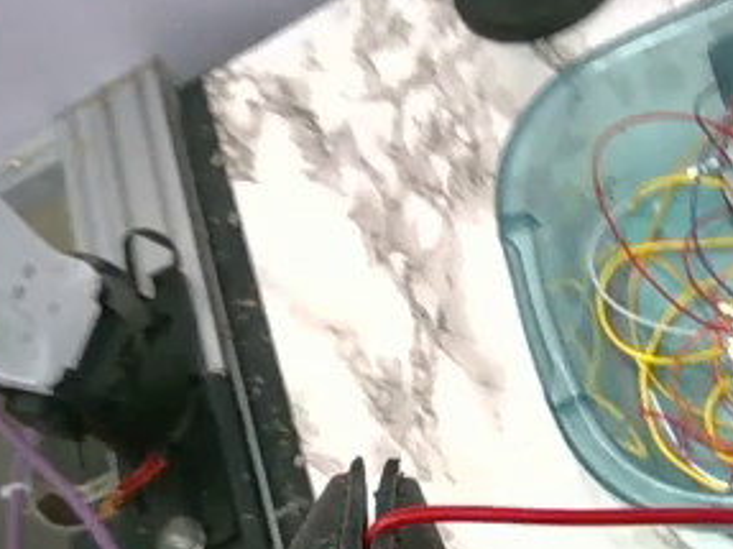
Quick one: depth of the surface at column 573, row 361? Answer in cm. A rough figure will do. Looks like 43 centimeters.
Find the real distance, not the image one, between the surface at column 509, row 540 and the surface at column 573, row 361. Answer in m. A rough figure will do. About 0.11 meters.
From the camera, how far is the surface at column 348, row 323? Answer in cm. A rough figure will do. It's 60 centimeters away.
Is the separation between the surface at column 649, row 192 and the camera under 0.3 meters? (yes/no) No.
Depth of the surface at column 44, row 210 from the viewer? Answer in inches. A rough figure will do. Looks like 30 inches.
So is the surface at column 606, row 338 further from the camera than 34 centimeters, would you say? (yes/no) Yes.
